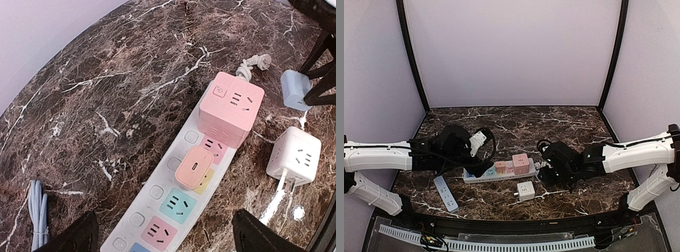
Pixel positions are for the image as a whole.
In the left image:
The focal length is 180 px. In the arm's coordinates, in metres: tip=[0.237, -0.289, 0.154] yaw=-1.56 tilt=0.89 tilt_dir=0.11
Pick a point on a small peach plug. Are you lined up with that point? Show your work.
Small peach plug: at (193, 167)
Spot straight below the gripper: (180, 215)
Error right in the image: about 0.018 m
Error up in the image: about 0.048 m
Image right, in the arm's axes = (cos(yaw), sin(yaw)) = (cos(-1.56), sin(-1.56)) = (0.011, -1.000)
Image up, in the arm's axes = (-sin(yaw), cos(yaw)) = (1.000, 0.011)
Move = error right * image right + error up * image up = 0.018 * (0.011, -1.000) + 0.048 * (1.000, 0.011) = (0.048, -0.017) m
Target = tip + move = (0.237, -0.289) + (0.048, -0.017) = (0.285, -0.306) m
Length of the move = sqrt(0.048^2 + (-0.017)^2) = 0.051 m
Lined up (within 0.02 m)? 0.051 >= 0.02, so no
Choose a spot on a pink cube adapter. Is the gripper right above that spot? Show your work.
Pink cube adapter: at (231, 107)
Spot straight below the gripper: (180, 215)
Error right in the image: about 0.062 m
Error up in the image: about 0.101 m
Image right, in the arm's axes = (cos(yaw), sin(yaw)) = (cos(-1.56), sin(-1.56)) = (0.011, -1.000)
Image up, in the arm's axes = (-sin(yaw), cos(yaw)) = (1.000, 0.011)
Move = error right * image right + error up * image up = 0.062 * (0.011, -1.000) + 0.101 * (1.000, 0.011) = (0.102, -0.061) m
Target = tip + move = (0.237, -0.289) + (0.102, -0.061) = (0.339, -0.350) m
Length of the move = sqrt(0.102^2 + (-0.061)^2) = 0.119 m
Lined up (within 0.02 m)? 0.119 >= 0.02, so no
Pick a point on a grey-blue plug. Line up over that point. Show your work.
Grey-blue plug: at (295, 89)
Spot straight below the gripper: (180, 215)
Error right in the image: about 0.154 m
Error up in the image: about 0.123 m
Image right, in the arm's axes = (cos(yaw), sin(yaw)) = (cos(-1.56), sin(-1.56)) = (0.011, -1.000)
Image up, in the arm's axes = (-sin(yaw), cos(yaw)) = (1.000, 0.011)
Move = error right * image right + error up * image up = 0.154 * (0.011, -1.000) + 0.123 * (1.000, 0.011) = (0.125, -0.153) m
Target = tip + move = (0.237, -0.289) + (0.125, -0.153) = (0.362, -0.442) m
Length of the move = sqrt(0.125^2 + (-0.153)^2) = 0.198 m
Lined up before moving (within 0.02 m)? 0.198 >= 0.02, so no
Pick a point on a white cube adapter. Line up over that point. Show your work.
White cube adapter: at (294, 157)
Spot straight below the gripper: (180, 215)
Error right in the image: about 0.141 m
Error up in the image: about 0.048 m
Image right, in the arm's axes = (cos(yaw), sin(yaw)) = (cos(-1.56), sin(-1.56)) = (0.011, -1.000)
Image up, in the arm's axes = (-sin(yaw), cos(yaw)) = (1.000, 0.011)
Move = error right * image right + error up * image up = 0.141 * (0.011, -1.000) + 0.048 * (1.000, 0.011) = (0.050, -0.140) m
Target = tip + move = (0.237, -0.289) + (0.050, -0.140) = (0.287, -0.429) m
Length of the move = sqrt(0.050^2 + (-0.140)^2) = 0.149 m
Lined up before moving (within 0.02 m)? 0.149 >= 0.02, so no
